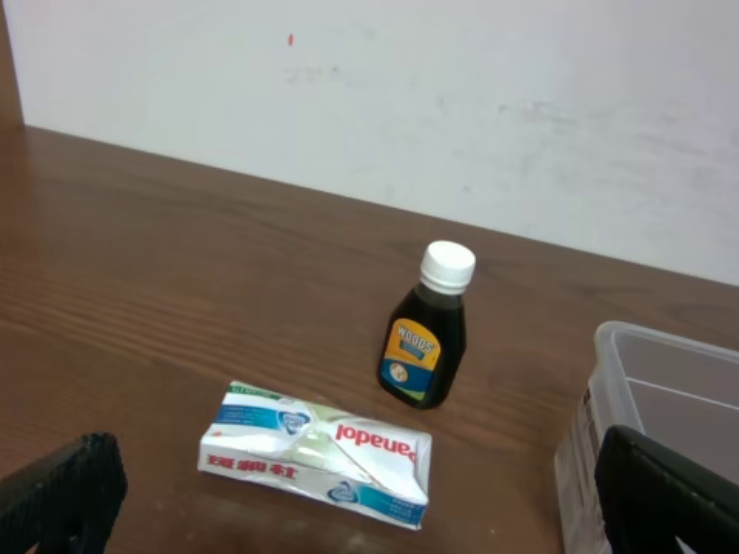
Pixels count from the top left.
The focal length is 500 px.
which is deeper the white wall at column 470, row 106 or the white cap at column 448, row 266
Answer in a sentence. Between the white cap at column 448, row 266 and the white wall at column 470, row 106, the one that lies farther from the camera is the white wall.
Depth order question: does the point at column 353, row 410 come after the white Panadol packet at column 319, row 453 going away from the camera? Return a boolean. True
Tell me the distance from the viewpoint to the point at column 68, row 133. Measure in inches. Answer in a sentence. Seen from the camera, the point at column 68, row 133 lies at a depth of 25.5in.
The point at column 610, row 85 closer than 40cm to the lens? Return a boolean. False
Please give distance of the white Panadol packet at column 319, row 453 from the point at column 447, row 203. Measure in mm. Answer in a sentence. The vector from the white Panadol packet at column 319, row 453 to the point at column 447, row 203 has a length of 414mm.
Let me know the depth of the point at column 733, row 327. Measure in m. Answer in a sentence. The distance from the camera to the point at column 733, row 327 is 0.521m.
